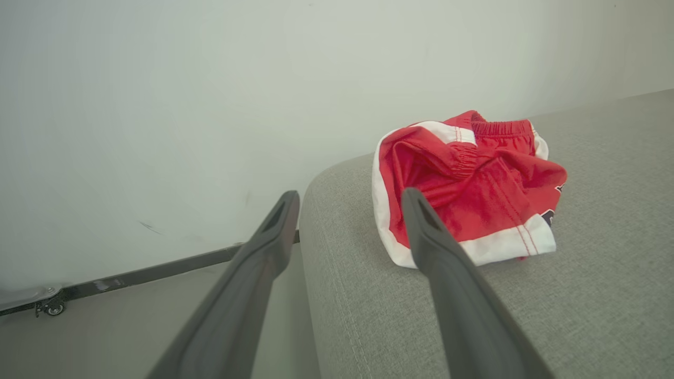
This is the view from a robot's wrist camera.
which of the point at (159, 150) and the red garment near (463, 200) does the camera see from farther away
The point at (159, 150)
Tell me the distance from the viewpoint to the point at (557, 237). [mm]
226 mm
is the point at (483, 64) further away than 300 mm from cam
Yes
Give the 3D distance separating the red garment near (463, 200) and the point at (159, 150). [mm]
677 mm
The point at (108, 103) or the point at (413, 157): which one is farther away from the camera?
The point at (108, 103)
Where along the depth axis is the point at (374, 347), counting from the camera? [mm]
205 mm
